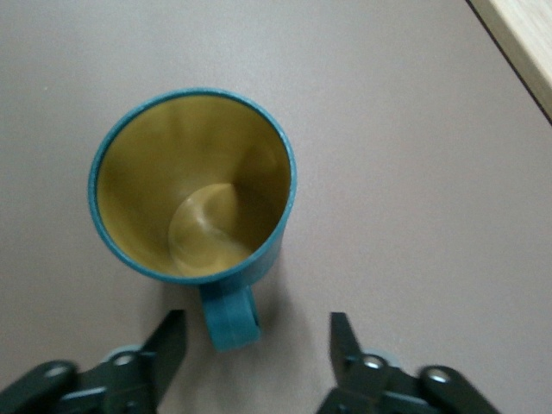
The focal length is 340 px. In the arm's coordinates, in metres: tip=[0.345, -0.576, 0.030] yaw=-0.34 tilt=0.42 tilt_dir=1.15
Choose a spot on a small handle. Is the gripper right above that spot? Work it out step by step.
Small handle: pixel (230, 318)
Going straight down, the gripper lands at: (257, 337)
Offset right in the picture: about -0.008 m
Offset up in the picture: about 0.008 m
Picture right, in the arm's axes = (cos(yaw), sin(yaw)) = (cos(-0.34), sin(-0.34)) = (0.943, -0.333)
Picture up, in the arm's axes = (-sin(yaw), cos(yaw)) = (0.333, 0.943)
Move = offset right * picture right + offset up * picture up = -0.008 * (0.943, -0.333) + 0.008 * (0.333, 0.943) = (-0.005, 0.010) m
Target = tip + move = (0.345, -0.576) + (-0.005, 0.010) = (0.340, -0.566) m
Distance to move = sqrt((-0.005)^2 + 0.010^2) = 0.011 m
Lined up (within 0.02 m)? 0.011 < 0.02, so yes
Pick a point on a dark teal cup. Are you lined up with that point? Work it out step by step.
Dark teal cup: pixel (195, 185)
Going straight down, the gripper lands at: (257, 337)
Offset right in the picture: about -0.041 m
Offset up in the picture: about 0.091 m
Picture right, in the arm's axes = (cos(yaw), sin(yaw)) = (cos(-0.34), sin(-0.34)) = (0.943, -0.333)
Picture up, in the arm's axes = (-sin(yaw), cos(yaw)) = (0.333, 0.943)
Move = offset right * picture right + offset up * picture up = -0.041 * (0.943, -0.333) + 0.091 * (0.333, 0.943) = (-0.008, 0.099) m
Target = tip + move = (0.345, -0.576) + (-0.008, 0.099) = (0.337, -0.477) m
Distance to move = sqrt((-0.008)^2 + 0.099^2) = 0.099 m
Lined up (within 0.02 m)? 0.099 >= 0.02, so no
